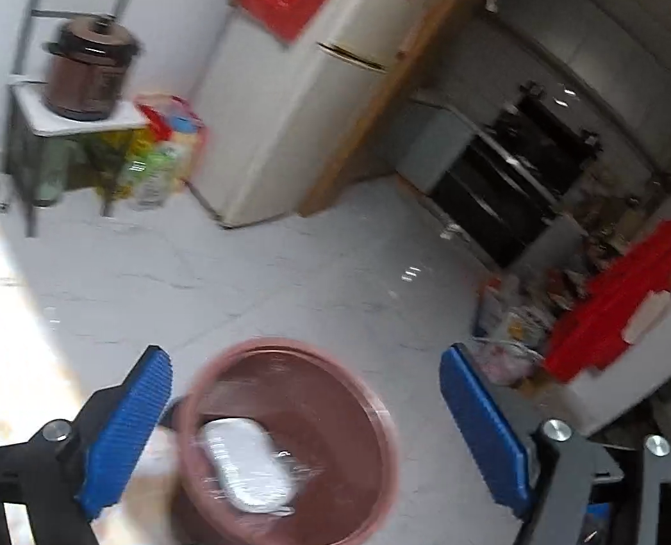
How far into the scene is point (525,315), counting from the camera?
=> The depth is 2.09m.
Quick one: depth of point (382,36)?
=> 1.27m.
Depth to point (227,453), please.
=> Looks like 0.49m.
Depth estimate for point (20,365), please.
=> It's 0.21m away.
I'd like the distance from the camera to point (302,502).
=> 0.49m from the camera.
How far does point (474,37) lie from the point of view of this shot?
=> Around 2.84m.
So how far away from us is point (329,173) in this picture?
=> It's roughly 1.85m from the lens.
